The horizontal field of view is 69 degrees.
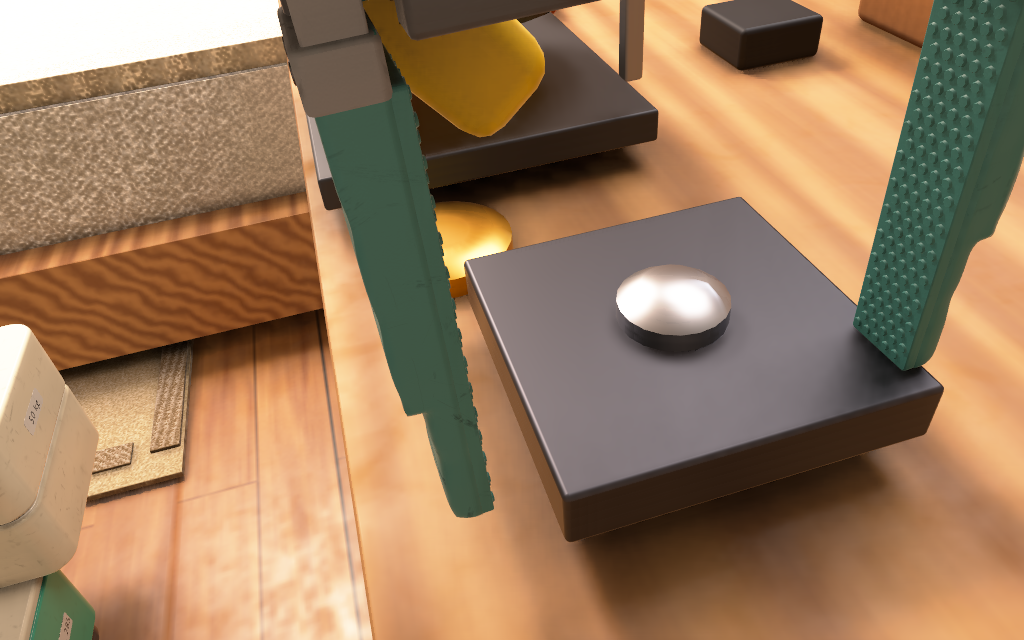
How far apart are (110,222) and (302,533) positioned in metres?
0.68

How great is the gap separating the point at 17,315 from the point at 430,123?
1.25 m

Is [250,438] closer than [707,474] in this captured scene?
No

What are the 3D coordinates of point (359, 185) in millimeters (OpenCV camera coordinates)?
(-27, -24, 131)

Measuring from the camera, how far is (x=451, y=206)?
36.5 cm

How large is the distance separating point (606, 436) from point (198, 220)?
1315 mm

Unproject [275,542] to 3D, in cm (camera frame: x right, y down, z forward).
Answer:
(-36.2, 34.1, 113.4)

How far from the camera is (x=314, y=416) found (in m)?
1.33

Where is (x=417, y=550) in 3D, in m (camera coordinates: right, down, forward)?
(-0.030, 0.073, 0.234)

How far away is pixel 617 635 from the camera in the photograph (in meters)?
0.21

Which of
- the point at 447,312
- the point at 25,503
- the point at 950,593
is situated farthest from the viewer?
the point at 25,503

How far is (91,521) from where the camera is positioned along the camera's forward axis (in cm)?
119.2

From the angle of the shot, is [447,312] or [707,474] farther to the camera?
[707,474]

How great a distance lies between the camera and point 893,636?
0.20m

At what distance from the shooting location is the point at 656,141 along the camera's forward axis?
0.43m

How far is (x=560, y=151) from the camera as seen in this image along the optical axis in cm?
38.7

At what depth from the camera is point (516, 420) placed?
27.3 centimetres

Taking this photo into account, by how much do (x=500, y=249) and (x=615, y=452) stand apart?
15.1cm

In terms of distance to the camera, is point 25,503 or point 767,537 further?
point 25,503

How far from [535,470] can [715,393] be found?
68 millimetres

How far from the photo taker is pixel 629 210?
1.232 ft

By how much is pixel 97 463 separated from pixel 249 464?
0.26 m

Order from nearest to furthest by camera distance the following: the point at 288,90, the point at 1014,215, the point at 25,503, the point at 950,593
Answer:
1. the point at 950,593
2. the point at 1014,215
3. the point at 25,503
4. the point at 288,90
